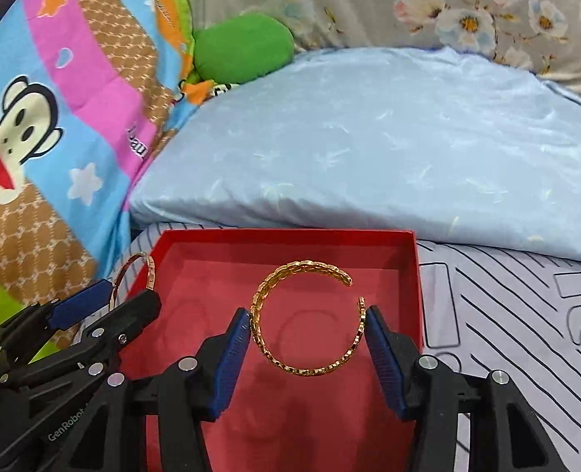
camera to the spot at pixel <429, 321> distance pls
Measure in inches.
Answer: 6.7 inches
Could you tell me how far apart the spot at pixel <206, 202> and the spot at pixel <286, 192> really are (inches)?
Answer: 4.0 inches
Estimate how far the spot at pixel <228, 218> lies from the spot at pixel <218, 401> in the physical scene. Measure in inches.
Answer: 9.6 inches
